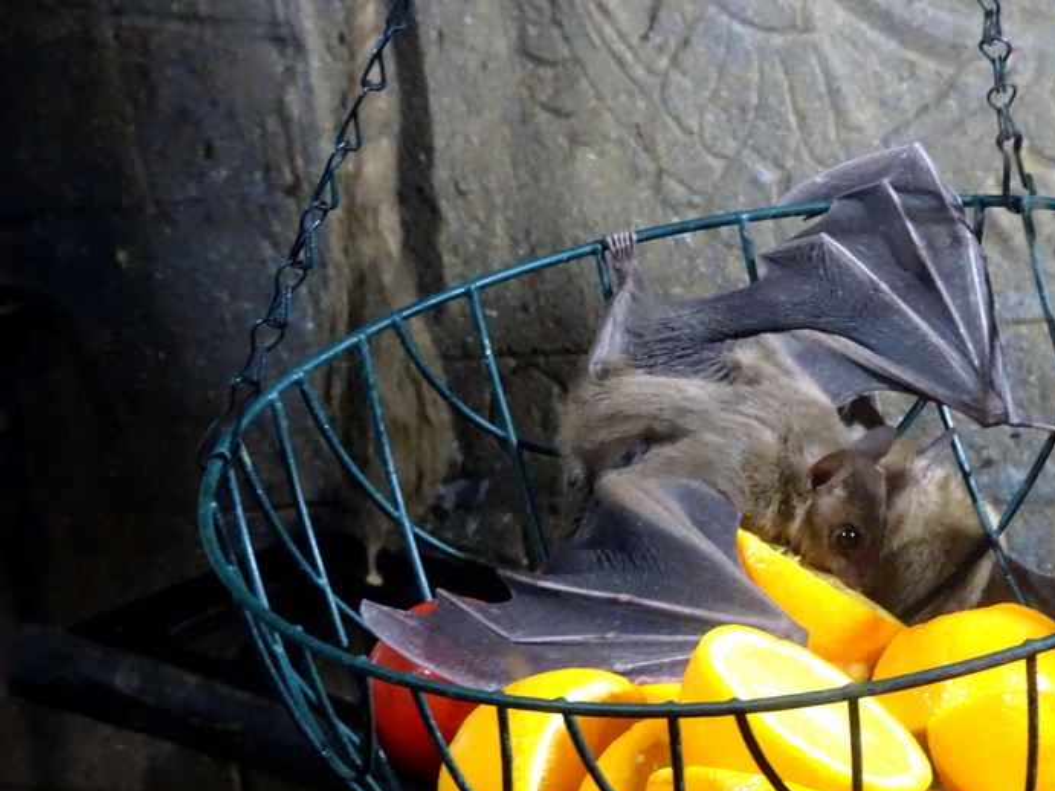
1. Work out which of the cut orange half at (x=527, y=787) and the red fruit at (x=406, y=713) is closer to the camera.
the cut orange half
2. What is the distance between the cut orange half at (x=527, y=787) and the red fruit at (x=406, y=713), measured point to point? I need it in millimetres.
99 mm
